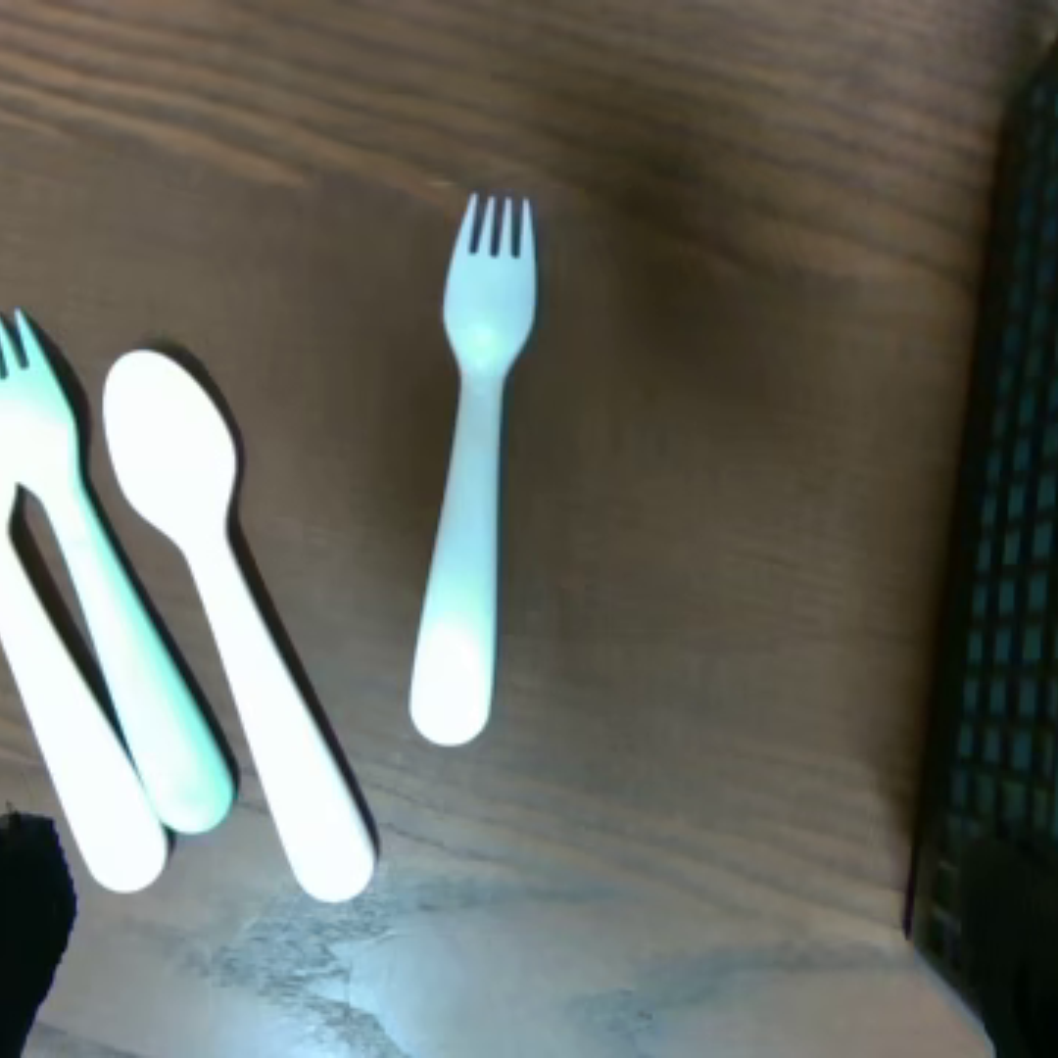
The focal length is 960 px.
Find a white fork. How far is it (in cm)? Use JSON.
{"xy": [495, 254], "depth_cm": 28.1}
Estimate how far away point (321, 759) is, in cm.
26.1
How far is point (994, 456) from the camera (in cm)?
25.5
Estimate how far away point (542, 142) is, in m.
0.291
